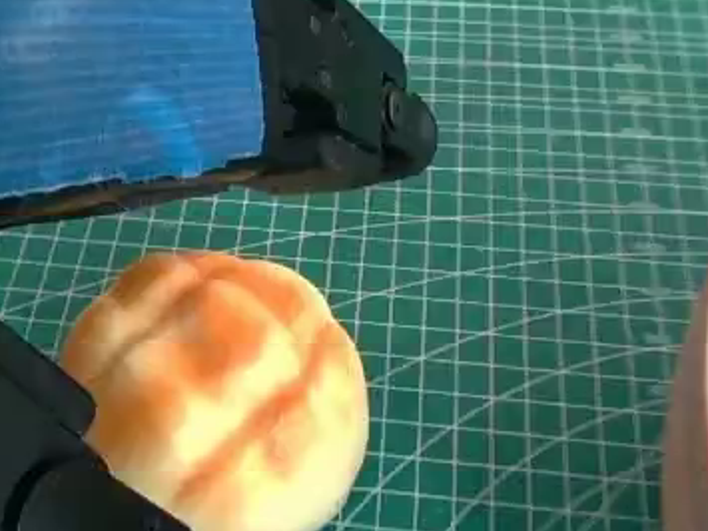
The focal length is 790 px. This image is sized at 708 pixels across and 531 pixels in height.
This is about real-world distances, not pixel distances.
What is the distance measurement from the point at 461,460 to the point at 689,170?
0.12 m

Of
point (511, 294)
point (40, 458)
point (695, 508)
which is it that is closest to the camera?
point (40, 458)

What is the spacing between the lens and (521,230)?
9.78 inches

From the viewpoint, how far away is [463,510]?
204 mm

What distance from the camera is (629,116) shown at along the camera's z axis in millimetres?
274

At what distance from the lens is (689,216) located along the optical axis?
25.4cm

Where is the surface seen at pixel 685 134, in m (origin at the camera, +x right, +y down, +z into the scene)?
(0.108, -0.043, 0.270)

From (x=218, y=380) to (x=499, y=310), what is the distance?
0.10m

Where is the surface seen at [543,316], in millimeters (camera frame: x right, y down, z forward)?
(54, 15, 234)

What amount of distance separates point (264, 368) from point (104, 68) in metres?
0.11

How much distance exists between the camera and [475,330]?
230 mm

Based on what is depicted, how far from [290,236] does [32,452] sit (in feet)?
0.54

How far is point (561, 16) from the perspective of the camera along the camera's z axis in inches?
11.66

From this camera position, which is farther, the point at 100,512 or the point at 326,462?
the point at 326,462

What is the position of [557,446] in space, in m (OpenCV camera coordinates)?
(0.054, 0.048, 0.214)

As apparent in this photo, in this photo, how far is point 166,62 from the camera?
0.07 meters

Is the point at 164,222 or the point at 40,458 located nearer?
the point at 40,458

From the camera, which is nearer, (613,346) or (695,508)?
(695,508)

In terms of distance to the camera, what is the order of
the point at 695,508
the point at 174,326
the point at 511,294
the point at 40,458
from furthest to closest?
the point at 511,294 → the point at 174,326 → the point at 695,508 → the point at 40,458

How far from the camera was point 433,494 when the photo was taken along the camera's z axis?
0.674 ft

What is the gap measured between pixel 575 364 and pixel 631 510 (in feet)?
0.14

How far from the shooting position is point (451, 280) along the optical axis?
238 mm

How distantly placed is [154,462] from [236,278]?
47 mm
